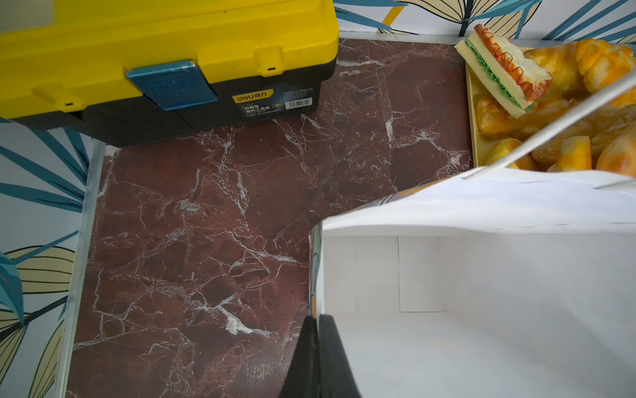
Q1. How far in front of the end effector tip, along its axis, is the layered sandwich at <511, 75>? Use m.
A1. 0.311 m

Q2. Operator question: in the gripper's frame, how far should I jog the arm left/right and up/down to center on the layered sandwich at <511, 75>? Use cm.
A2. 28.9 cm to the right, then 9.1 cm up

